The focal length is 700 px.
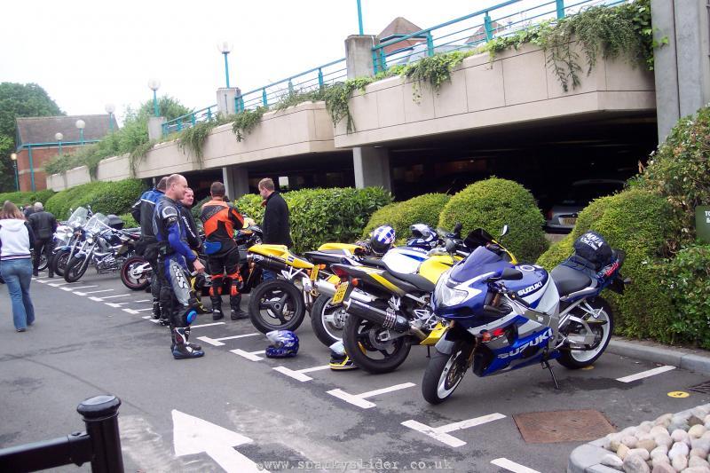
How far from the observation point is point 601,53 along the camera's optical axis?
31.3 ft

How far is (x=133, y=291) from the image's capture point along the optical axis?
13500mm

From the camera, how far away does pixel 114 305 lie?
11883 millimetres

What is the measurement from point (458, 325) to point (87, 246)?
12.2 m

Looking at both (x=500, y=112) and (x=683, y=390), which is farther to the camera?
(x=500, y=112)

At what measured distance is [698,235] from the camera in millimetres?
7031

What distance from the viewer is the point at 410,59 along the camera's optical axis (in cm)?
1385

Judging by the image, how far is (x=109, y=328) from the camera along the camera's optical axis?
32.3 feet

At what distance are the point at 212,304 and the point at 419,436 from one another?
5.63 meters

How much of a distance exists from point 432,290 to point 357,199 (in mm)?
7387

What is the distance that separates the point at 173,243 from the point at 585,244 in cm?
421

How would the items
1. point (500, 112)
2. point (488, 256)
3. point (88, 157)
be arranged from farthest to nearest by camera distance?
point (88, 157) → point (500, 112) → point (488, 256)

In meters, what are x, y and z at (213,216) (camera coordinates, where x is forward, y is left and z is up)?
(9.76, 1.98, 0.29)

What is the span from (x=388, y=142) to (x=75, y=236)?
7.30 meters

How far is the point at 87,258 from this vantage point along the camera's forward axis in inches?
610

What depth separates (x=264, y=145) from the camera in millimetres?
19000

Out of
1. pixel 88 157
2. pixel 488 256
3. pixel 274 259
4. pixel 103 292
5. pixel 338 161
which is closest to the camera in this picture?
pixel 488 256

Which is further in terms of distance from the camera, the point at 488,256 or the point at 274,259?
the point at 274,259

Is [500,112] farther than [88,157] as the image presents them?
No

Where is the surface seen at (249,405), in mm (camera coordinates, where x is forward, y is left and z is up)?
(5926, 895, -1442)

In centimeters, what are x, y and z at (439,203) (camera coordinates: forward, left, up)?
(1131, -138, 53)

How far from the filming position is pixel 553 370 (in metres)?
6.54

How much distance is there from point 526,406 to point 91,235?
12.2 m
